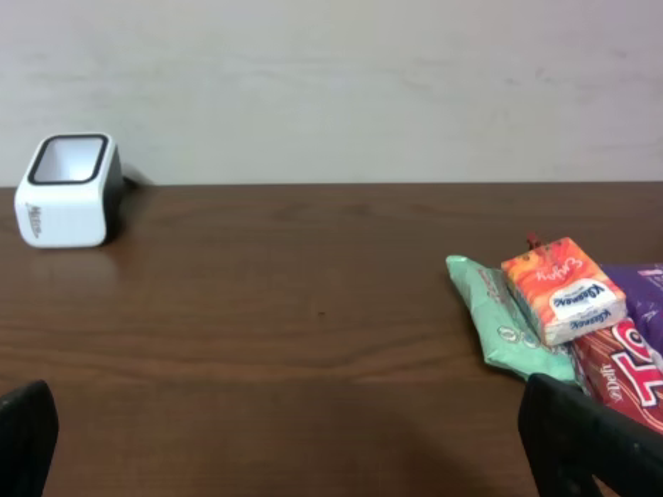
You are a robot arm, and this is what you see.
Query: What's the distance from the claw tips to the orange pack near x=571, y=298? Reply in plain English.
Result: It's 0.287 metres.
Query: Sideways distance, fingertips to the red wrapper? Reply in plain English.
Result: My estimate is 0.207 metres right.
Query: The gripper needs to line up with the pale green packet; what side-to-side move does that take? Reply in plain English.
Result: Approximately 0.157 metres right.
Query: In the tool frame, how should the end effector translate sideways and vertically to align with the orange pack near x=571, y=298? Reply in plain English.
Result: You'd move 0.193 metres right and 0.084 metres down.
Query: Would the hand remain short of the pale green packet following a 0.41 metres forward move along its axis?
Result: No.
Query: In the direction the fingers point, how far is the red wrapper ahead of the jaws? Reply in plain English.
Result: 0.156 metres in the pointing direction.
